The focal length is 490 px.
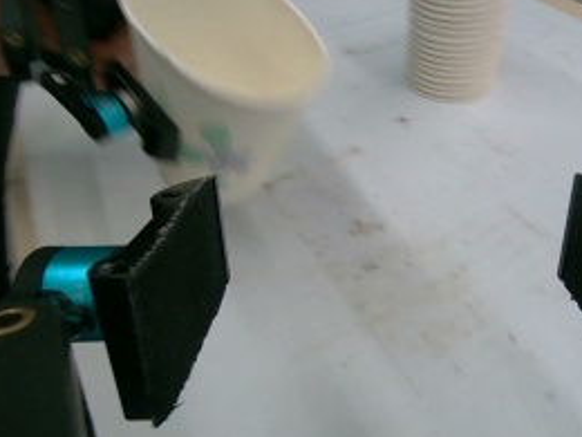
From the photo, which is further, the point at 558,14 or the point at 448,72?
the point at 558,14

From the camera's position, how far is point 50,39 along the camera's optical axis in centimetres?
21.9

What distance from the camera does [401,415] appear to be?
20.8 cm

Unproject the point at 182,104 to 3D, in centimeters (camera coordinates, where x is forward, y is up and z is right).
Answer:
(19.7, 4.4, -4.1)

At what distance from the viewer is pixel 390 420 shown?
0.21 meters

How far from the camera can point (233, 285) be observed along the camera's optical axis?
272 millimetres

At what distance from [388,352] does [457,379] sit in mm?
35

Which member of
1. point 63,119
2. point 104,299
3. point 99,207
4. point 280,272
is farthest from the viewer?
point 63,119

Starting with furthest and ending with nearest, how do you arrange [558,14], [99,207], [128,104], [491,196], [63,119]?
[558,14]
[63,119]
[99,207]
[491,196]
[128,104]

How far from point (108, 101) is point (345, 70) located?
26.0 centimetres

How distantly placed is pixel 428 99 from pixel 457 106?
0.079 feet

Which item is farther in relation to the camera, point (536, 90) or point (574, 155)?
point (536, 90)

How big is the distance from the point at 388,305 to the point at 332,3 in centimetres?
39.0

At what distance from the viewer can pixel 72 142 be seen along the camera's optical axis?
1.278 feet

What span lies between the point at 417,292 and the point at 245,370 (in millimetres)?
96

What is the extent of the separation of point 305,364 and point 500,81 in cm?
29.1

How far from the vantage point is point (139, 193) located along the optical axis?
337 millimetres

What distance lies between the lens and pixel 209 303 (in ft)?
0.34

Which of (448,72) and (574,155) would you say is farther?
(448,72)

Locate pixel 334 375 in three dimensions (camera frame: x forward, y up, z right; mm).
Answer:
(226, -74, 21)

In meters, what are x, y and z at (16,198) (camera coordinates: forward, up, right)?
(0.349, 0.013, -0.180)

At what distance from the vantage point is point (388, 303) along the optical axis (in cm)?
25.0

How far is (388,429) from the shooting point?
205mm
